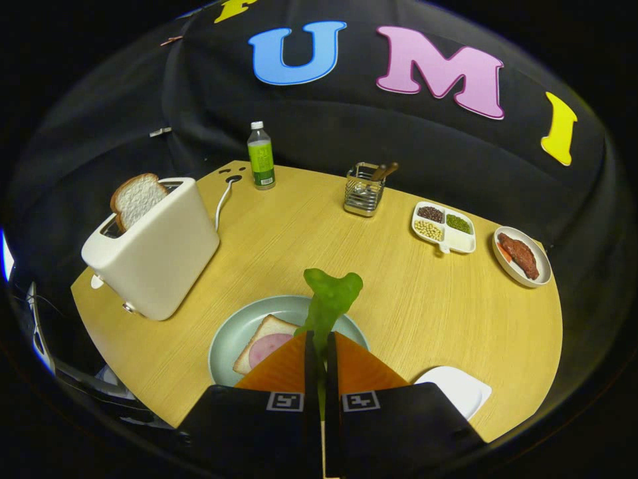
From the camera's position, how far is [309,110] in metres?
0.560

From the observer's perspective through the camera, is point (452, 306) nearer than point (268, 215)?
Yes

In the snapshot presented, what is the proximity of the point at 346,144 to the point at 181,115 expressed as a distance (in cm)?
73.9

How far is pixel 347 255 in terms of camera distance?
402 mm

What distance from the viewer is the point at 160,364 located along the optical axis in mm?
211

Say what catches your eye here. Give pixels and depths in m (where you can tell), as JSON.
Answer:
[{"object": "plate", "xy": [231, 339], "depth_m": 0.243}, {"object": "leafy greens", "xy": [327, 299]}, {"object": "toaster", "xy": [157, 256], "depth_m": 0.238}, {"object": "empty white tray", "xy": [457, 390], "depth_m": 0.182}]

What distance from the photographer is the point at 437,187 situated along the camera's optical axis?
1.897 feet

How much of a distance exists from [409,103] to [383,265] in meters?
0.495

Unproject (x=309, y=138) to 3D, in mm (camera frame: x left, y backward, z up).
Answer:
(33, -637, 375)

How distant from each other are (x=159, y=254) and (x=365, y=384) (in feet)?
0.973

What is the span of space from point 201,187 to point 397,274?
63.1 centimetres

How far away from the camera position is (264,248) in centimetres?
41.0

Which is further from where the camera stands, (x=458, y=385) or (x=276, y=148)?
(x=276, y=148)

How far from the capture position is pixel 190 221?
0.296m

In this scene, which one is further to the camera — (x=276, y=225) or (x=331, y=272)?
(x=276, y=225)

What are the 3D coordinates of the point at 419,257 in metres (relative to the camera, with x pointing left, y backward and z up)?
(-0.195, -0.393, -0.039)

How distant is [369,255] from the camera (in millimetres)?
401

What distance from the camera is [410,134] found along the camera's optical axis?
0.505m
